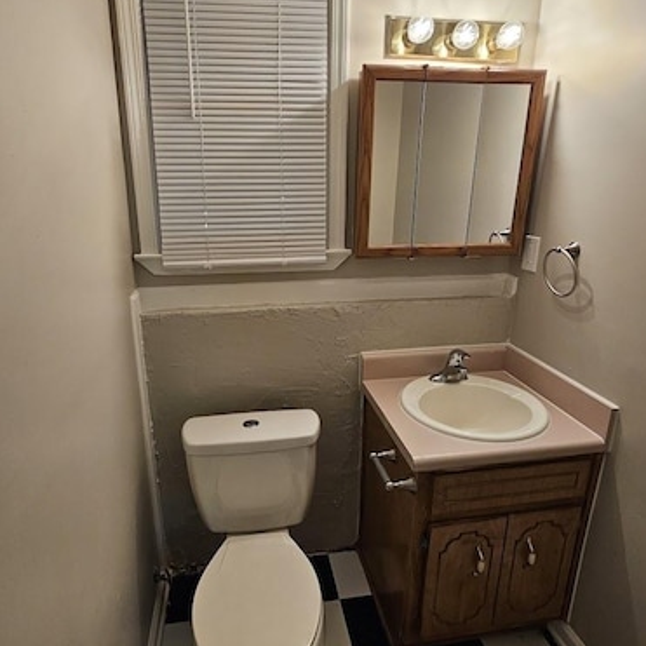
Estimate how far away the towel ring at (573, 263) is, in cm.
143.7
